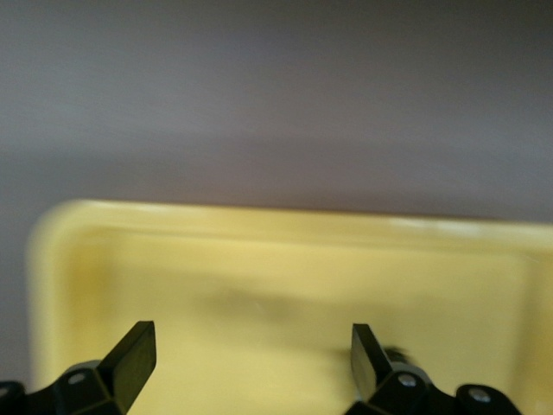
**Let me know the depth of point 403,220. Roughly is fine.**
About 8 inches from the camera.

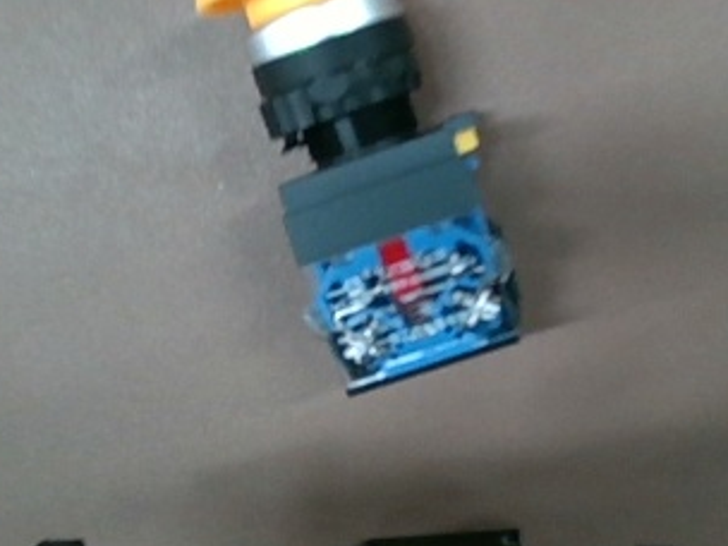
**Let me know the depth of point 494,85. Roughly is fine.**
About 7 inches from the camera.

